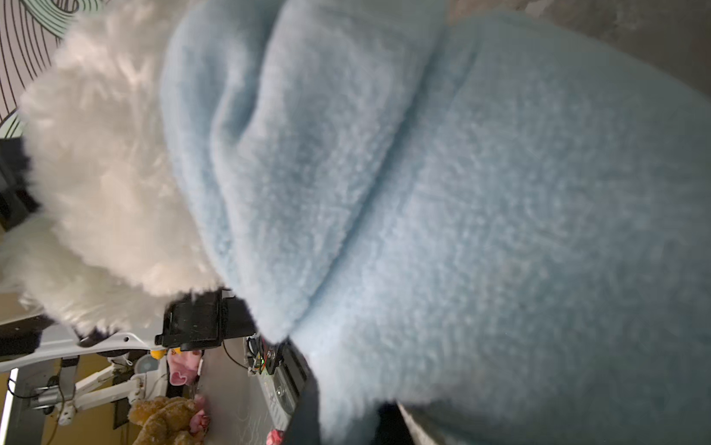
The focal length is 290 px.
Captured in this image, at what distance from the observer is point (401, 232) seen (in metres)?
0.050

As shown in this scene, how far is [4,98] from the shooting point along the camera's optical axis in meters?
0.463

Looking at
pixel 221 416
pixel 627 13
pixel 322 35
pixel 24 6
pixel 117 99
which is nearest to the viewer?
pixel 322 35

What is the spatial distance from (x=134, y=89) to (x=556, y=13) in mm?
246

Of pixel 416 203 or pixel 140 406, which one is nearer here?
pixel 416 203

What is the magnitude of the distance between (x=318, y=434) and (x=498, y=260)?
0.161 feet

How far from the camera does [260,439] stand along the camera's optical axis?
1.569 ft

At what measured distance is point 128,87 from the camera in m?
0.065

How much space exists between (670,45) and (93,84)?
0.805 ft

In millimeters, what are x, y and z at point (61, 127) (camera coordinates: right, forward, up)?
(-74, 70, 22)

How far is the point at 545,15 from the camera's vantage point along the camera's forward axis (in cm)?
19.8

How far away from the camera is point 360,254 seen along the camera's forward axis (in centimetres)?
5.3

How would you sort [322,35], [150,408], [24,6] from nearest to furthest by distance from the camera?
[322,35], [24,6], [150,408]

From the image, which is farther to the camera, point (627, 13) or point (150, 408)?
point (150, 408)

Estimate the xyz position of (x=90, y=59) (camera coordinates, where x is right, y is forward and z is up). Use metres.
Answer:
(-0.065, 0.067, 0.037)

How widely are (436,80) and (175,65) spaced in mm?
50

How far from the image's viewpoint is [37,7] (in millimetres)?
449

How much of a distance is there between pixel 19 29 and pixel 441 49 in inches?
29.28

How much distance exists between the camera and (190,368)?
834 mm

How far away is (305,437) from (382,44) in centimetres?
7.1

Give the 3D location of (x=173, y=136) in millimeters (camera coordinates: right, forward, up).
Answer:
(-40, 62, 18)

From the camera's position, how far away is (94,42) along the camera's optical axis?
0.216 feet

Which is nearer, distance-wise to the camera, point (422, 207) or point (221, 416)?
point (422, 207)
